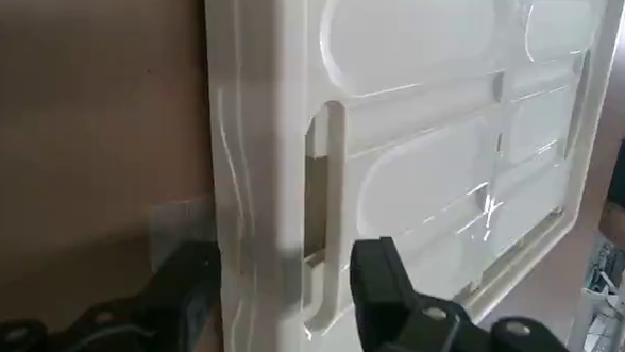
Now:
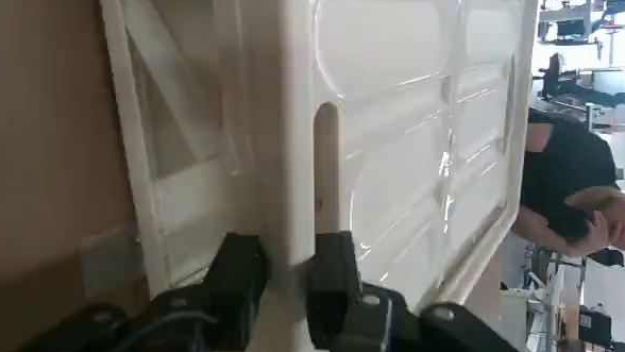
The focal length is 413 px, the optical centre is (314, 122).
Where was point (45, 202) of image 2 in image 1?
[112, 161]
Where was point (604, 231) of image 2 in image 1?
out of view
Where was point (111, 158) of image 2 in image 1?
[192, 116]
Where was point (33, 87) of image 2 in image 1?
[108, 17]
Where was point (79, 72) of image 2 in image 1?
[164, 4]
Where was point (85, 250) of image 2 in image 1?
[153, 220]
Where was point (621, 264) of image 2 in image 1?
out of view
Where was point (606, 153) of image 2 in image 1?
out of view
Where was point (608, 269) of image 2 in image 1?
out of view
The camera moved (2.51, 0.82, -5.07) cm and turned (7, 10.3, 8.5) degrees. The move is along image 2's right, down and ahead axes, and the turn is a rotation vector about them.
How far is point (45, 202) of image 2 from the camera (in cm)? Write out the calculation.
Match in image 1: (112, 161)
Lens distortion: small
Without the rotation = (112, 161) rotated by (-7, -10.3, -8.5) degrees = (17, 260)
Disparity in y = 260 - 202 = 58 px
Pixels from centre = 260 - 122 = 138 px
Depth = (focal length * move down - pixels from centre * move ahead) / disparity = (413 * 0.82 - 138 * (-5.07)) / 58 = (338.66 - (-699.66)) / 58 = 1038.32 / 58 = 17.9 cm
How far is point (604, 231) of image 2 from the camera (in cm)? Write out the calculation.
Match in image 1: out of view, so can't triangulate
Depth by eye ~ 119.8 cm
